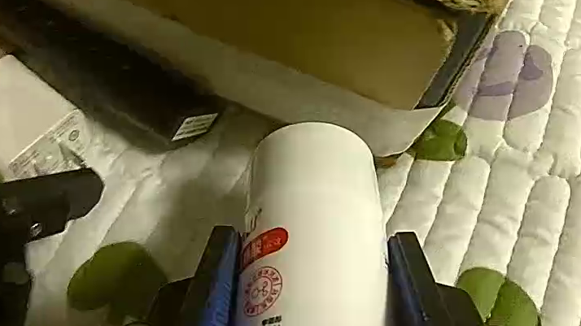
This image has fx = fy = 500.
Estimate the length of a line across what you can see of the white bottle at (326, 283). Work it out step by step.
Physical size ≈ 3.2 cm
Edges: (237, 281), (389, 286)
Apparent size = √((389 − 237)² + (286 − 281)²) = 152 px
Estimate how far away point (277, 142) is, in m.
0.13
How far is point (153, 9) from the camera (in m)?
0.14
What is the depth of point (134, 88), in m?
0.18
